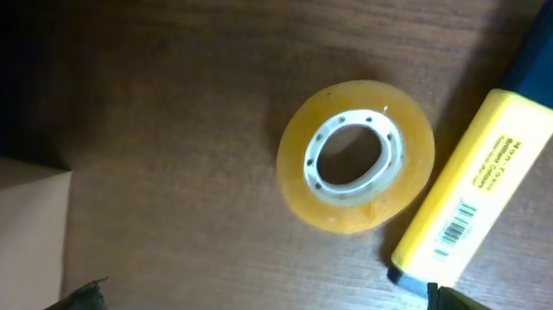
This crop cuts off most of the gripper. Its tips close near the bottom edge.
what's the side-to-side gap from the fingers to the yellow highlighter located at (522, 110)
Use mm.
Maybe 87 mm to the right.
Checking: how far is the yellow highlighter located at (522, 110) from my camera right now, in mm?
I'd say 113 mm.
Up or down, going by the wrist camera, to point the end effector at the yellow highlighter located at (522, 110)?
Direction: up.
